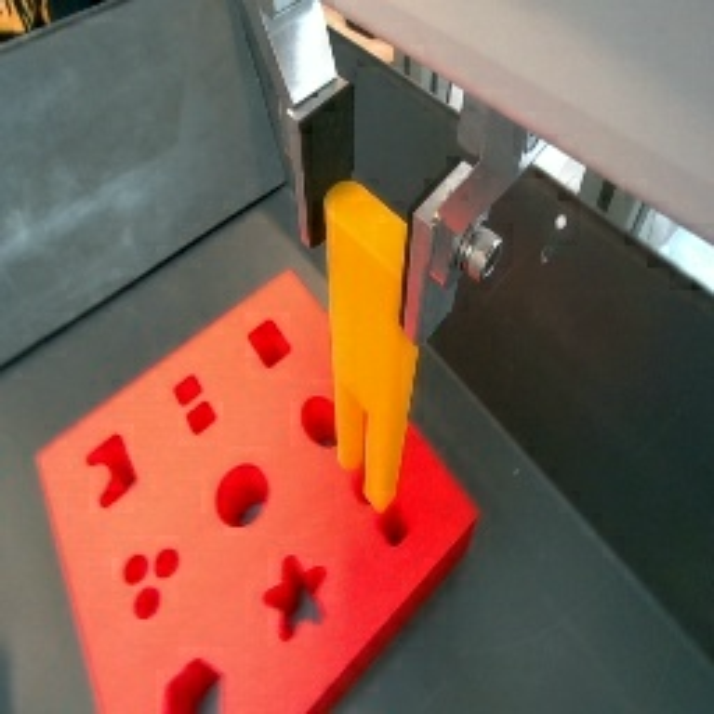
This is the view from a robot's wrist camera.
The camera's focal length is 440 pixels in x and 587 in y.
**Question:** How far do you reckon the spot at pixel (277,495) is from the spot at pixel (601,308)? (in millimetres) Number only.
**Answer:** 233

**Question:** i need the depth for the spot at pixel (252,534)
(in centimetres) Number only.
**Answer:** 29

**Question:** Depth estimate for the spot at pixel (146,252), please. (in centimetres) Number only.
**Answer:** 48

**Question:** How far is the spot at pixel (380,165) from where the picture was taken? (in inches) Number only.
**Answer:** 16

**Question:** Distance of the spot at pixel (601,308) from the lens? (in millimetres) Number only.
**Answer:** 279

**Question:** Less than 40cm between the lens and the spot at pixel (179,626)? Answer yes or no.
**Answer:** Yes.

